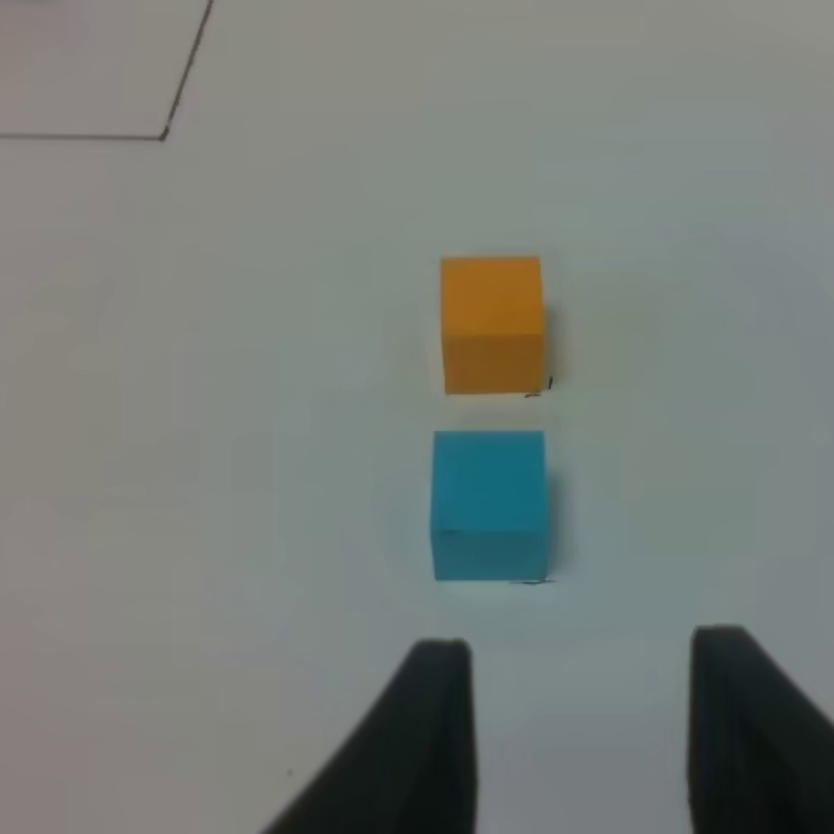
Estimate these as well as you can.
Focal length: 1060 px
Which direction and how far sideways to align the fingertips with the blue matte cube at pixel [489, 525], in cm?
1.2cm to the left
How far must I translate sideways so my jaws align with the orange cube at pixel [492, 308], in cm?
1.1cm to the left
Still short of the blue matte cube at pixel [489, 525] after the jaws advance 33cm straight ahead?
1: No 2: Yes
1
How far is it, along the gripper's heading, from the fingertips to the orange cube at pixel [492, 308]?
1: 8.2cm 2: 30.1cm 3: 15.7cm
2
